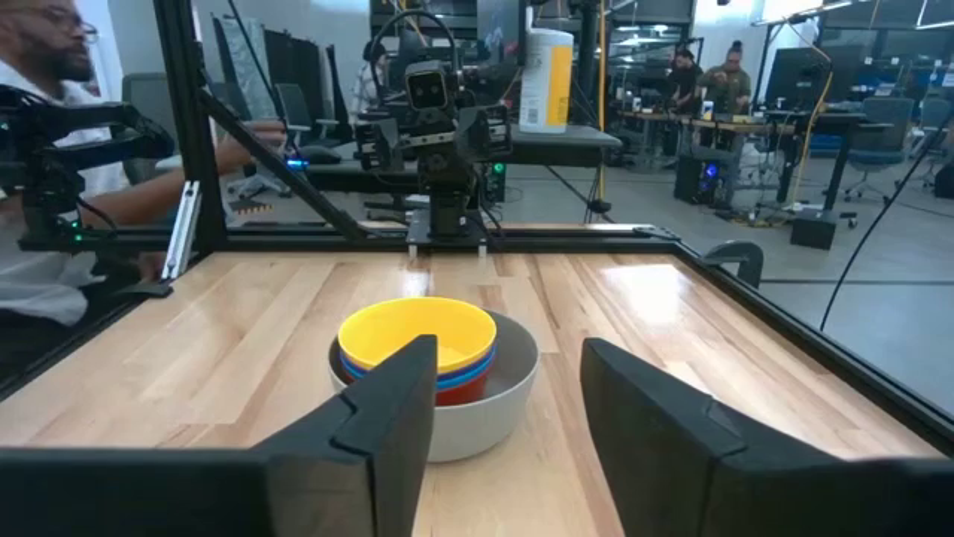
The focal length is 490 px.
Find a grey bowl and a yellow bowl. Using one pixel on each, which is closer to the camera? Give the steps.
Grey bowl: pixel (474, 425), depth ≈ 30.2 cm
Yellow bowl: pixel (392, 321), depth ≈ 39.2 cm
Comparison: 30.2 < 39.2
Closer to the camera: grey bowl
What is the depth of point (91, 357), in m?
0.451
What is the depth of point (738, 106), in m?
4.185
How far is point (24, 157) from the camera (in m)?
0.637
